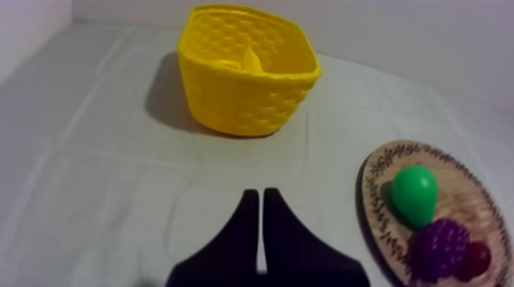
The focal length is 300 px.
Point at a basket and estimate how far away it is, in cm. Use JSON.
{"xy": [245, 83], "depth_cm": 34.7}
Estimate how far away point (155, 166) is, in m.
0.357
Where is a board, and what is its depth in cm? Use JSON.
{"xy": [375, 199], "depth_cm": 37.8}
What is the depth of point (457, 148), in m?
0.536
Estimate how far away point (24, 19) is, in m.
0.422
